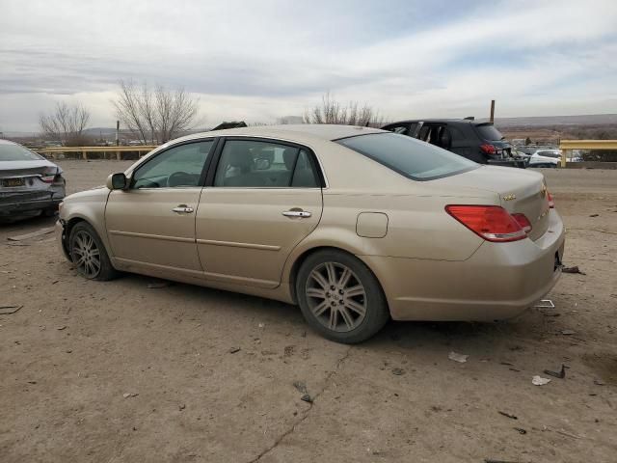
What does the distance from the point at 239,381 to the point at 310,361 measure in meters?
0.51

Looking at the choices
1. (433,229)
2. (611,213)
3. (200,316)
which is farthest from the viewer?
(611,213)

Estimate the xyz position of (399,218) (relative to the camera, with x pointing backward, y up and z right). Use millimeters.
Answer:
(-3293, 83, 583)

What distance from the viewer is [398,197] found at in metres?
3.34

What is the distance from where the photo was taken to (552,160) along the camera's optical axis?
23859 mm

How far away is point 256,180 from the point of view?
406cm

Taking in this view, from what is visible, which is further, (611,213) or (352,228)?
(611,213)

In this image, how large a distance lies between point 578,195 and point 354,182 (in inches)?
361

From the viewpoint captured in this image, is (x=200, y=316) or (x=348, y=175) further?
(x=200, y=316)

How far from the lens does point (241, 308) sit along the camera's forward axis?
4.55 meters

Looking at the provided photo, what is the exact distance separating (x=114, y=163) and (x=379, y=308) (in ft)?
81.0

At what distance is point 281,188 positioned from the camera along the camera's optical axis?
3875 mm

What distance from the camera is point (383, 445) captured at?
2.56 m

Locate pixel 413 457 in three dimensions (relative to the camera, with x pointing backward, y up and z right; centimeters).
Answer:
(-246, -108, 50)

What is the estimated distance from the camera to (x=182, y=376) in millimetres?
3340

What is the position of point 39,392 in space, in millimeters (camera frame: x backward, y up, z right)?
(-3205, -1000, -1679)

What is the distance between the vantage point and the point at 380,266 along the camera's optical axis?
335cm

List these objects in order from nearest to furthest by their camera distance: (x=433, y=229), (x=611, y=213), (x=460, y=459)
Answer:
(x=460, y=459) < (x=433, y=229) < (x=611, y=213)

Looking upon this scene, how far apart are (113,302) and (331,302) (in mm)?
2276

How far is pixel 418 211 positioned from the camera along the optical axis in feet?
10.7

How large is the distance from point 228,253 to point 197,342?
74cm

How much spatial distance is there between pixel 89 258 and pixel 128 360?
2.20m

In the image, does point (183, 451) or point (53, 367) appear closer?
point (183, 451)
